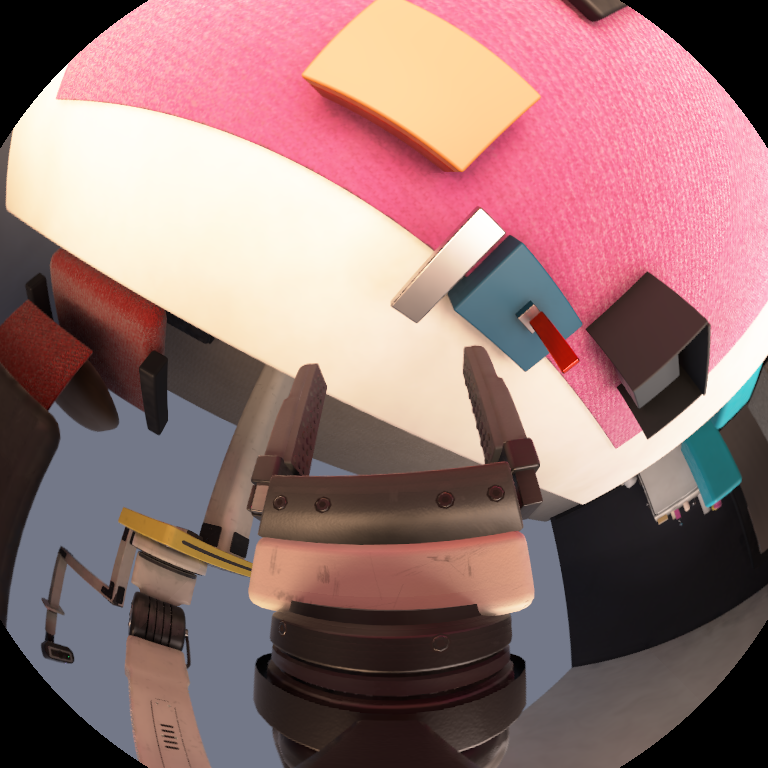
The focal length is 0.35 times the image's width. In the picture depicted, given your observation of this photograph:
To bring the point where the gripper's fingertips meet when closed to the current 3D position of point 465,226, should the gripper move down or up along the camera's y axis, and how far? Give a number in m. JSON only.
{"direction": "up", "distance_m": 0.107}

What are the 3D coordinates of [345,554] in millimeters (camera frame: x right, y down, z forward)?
(-9, 40, 54)

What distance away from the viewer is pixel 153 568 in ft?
0.79

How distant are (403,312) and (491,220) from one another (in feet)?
0.34

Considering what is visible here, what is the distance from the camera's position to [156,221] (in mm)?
205

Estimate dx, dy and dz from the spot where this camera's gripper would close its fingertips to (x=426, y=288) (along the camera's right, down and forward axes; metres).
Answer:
(0.031, -0.069, 0.077)

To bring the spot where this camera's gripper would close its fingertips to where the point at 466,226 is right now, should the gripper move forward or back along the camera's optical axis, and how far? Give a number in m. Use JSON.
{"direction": "forward", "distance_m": 0.039}

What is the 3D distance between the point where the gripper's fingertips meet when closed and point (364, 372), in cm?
24.8

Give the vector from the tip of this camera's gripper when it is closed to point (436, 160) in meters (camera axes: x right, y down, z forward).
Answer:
(0.038, -0.171, 0.033)

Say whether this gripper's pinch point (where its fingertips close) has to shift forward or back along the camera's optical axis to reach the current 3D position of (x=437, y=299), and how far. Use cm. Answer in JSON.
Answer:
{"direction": "forward", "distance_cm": 8.4}

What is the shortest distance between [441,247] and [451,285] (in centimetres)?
3.3

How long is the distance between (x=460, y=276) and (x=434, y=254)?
1.09 inches

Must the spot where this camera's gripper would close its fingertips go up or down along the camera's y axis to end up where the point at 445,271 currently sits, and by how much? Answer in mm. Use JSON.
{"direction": "up", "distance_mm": 80}

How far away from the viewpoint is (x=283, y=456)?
0.298ft

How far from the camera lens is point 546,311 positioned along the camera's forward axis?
254mm

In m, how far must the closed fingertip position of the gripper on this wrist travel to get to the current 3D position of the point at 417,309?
0.11

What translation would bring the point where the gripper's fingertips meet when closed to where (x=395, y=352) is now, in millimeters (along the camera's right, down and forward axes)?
(11, -33, 221)

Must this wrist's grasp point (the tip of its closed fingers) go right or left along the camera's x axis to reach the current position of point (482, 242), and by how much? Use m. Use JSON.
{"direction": "right", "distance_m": 0.071}

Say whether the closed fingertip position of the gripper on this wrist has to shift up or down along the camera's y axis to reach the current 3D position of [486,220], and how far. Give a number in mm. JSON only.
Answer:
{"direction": "up", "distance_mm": 112}

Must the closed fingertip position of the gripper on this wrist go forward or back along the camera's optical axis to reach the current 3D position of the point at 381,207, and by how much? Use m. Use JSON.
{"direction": "forward", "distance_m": 0.089}
